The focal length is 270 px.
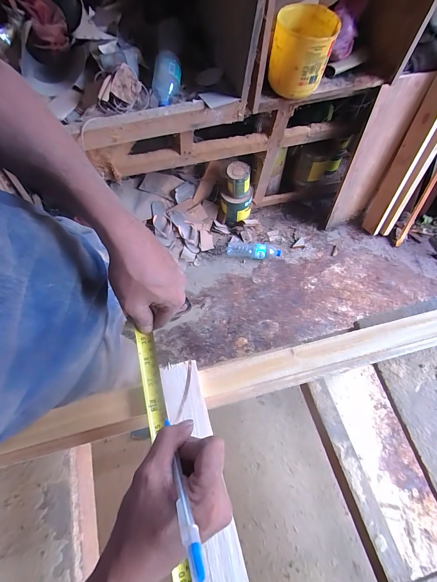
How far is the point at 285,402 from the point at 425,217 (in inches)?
55.27

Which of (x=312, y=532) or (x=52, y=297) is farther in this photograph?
(x=312, y=532)

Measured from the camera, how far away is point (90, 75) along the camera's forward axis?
796 millimetres

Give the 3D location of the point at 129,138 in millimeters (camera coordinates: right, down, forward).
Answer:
(-258, -442, 773)

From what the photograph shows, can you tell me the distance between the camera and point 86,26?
2.458 feet

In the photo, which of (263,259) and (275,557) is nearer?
(275,557)

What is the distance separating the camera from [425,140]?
4.004ft

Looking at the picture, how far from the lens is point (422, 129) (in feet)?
3.94

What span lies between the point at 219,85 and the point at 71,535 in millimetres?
1097

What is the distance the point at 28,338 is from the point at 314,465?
1.19m

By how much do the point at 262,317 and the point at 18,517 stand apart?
3.621ft

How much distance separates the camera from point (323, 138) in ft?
3.97

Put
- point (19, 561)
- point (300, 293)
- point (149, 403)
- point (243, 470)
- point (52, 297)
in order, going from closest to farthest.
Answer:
point (52, 297) → point (149, 403) → point (19, 561) → point (243, 470) → point (300, 293)

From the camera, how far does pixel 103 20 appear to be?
0.75 m

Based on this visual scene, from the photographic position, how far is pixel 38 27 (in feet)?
2.44

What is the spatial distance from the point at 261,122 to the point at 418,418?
44.63 inches

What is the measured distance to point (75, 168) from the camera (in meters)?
0.25

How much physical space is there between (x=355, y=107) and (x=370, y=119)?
0.10 metres

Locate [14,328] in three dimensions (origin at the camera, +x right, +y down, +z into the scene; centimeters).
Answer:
(-15.9, 2.9, 20.9)

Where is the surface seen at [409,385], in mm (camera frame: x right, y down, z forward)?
(320, 159, 449)

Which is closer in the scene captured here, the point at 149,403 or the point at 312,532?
the point at 149,403

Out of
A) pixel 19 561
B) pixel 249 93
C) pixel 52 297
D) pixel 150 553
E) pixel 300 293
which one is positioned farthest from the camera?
pixel 300 293

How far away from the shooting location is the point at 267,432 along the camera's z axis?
112.7 cm
